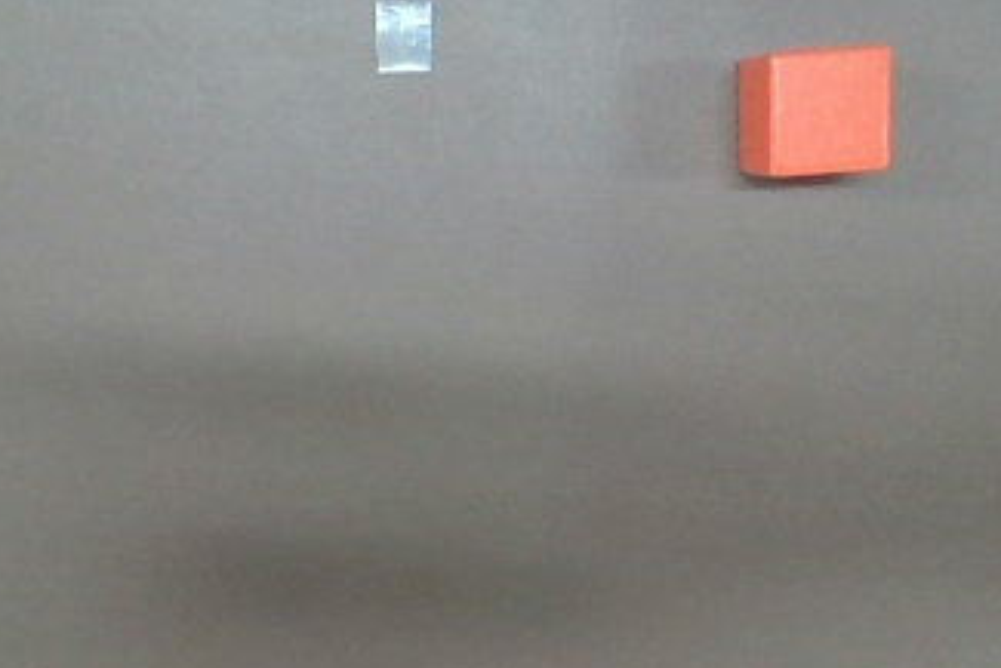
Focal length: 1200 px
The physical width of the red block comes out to 6 cm.
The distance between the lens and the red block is 48 cm.
